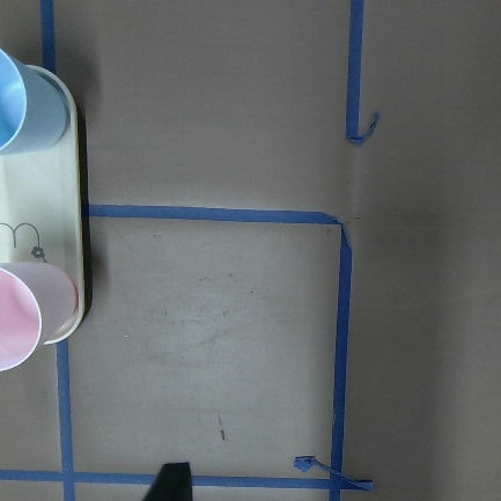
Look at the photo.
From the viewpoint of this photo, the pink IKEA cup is 441 mm away.
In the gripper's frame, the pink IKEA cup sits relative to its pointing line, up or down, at 3 mm up.
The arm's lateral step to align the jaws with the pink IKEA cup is 270 mm to the left.
